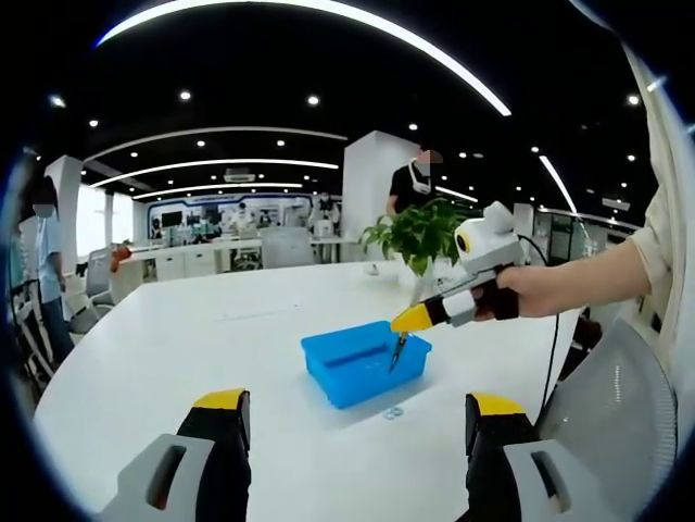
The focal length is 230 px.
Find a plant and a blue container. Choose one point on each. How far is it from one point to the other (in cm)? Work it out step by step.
Plant: pixel (418, 233), depth ≈ 69.8 cm
Blue container: pixel (349, 361), depth ≈ 36.7 cm
Gap across the image ≈ 35.1 cm
Depth gap = 69.8 − 36.7 = 33.1 cm
Straight-line distance = √(gap across the image² + depth gap²) = √(35.1² + 33.1²) = 48.2 cm
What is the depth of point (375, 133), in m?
2.849
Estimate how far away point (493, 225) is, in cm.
22.5
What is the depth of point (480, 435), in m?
0.064
